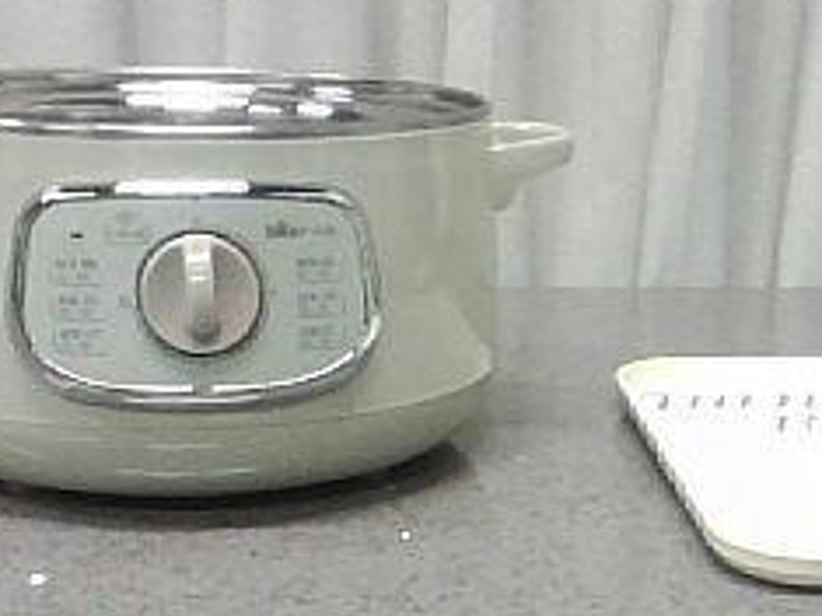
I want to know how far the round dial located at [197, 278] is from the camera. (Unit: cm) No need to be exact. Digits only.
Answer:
53
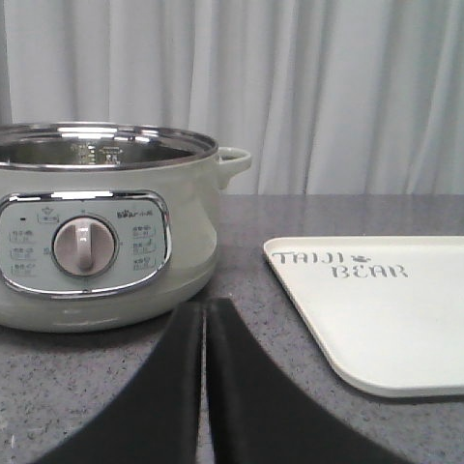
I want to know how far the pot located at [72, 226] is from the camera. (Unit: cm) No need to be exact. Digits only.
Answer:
31
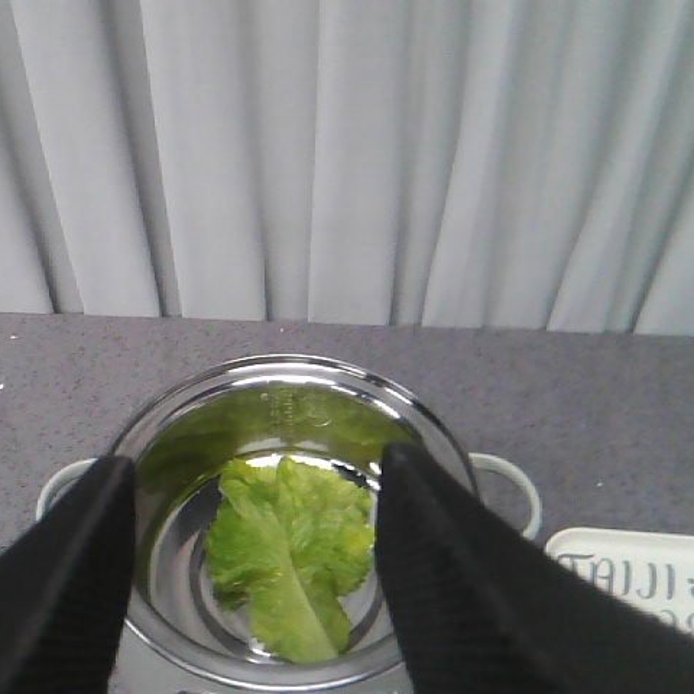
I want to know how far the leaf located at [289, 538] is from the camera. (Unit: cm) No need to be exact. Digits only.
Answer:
47
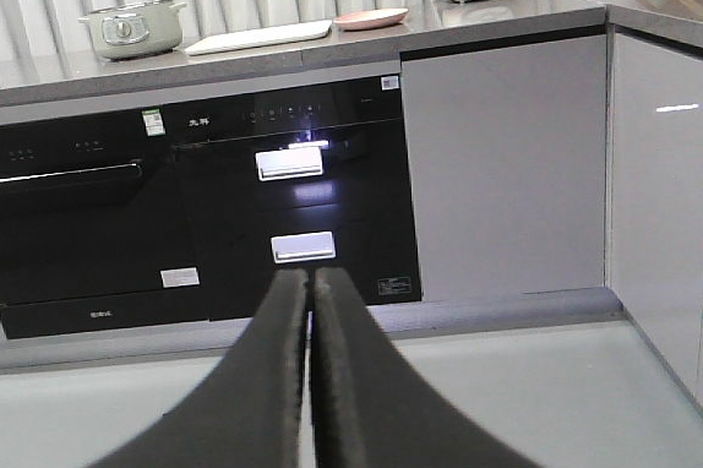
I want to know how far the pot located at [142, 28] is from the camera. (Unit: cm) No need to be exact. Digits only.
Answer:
162
